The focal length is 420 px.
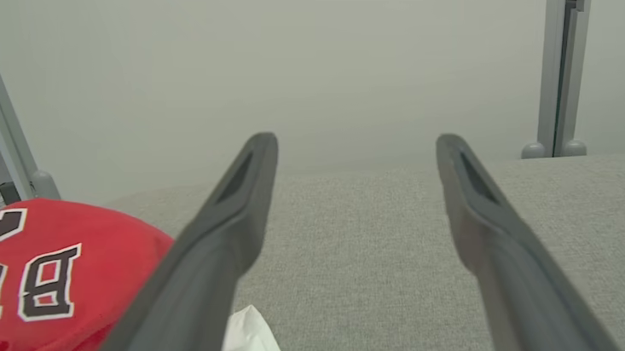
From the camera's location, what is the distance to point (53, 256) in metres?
0.28

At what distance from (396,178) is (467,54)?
1.072 feet

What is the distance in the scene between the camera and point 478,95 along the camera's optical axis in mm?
672

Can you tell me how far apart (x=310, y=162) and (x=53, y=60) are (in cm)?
49.4

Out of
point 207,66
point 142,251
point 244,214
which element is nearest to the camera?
point 244,214

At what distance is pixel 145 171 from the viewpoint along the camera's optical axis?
0.87 metres

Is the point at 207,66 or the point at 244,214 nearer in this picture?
the point at 244,214

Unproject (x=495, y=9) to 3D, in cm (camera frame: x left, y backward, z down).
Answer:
(-28.6, -59.8, -25.8)

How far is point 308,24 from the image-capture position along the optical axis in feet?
2.18

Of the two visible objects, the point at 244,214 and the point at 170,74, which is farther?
the point at 170,74

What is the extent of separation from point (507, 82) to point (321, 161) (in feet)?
1.17

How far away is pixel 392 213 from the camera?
0.38 m

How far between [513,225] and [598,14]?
0.69m

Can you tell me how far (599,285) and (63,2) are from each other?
0.84m

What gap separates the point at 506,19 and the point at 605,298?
493 mm

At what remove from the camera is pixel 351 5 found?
636 millimetres

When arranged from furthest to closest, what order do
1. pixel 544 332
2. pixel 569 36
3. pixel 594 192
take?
1. pixel 569 36
2. pixel 594 192
3. pixel 544 332

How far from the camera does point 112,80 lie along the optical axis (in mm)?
780

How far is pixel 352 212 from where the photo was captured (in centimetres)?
39.0

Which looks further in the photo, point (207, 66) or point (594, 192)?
point (207, 66)

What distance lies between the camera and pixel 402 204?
38.9 centimetres

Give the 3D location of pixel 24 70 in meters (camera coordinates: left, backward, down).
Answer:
(0.522, -0.803, -0.193)

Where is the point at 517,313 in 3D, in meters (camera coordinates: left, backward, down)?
(-0.031, -0.062, 0.021)
